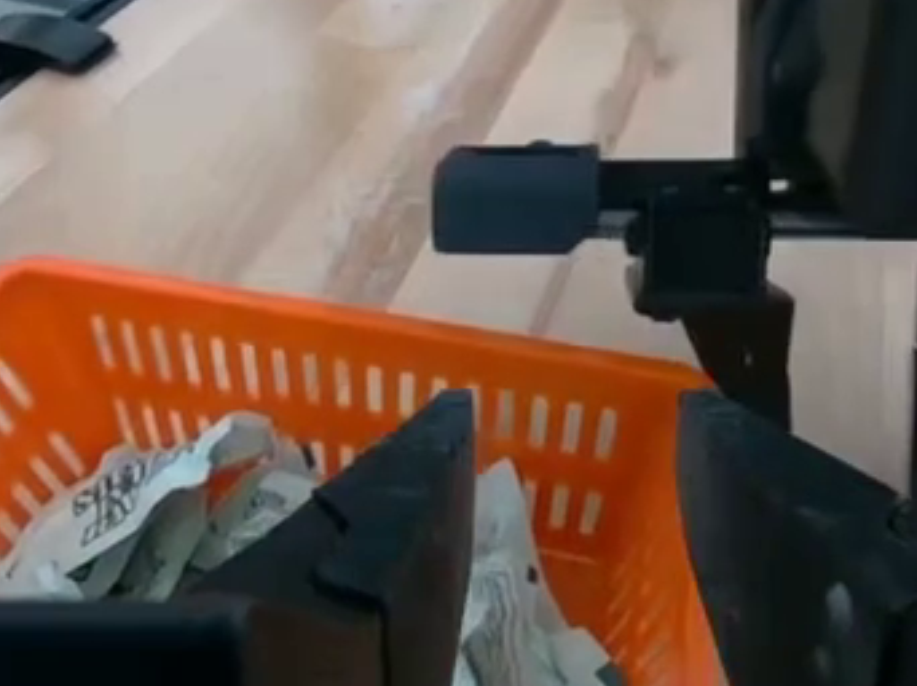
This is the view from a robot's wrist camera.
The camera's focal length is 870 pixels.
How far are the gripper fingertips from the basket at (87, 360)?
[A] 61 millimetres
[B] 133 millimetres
[B]

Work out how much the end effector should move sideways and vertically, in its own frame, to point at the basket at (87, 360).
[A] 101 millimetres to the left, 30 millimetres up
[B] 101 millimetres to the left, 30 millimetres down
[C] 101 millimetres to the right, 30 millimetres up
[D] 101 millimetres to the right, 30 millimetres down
[B]

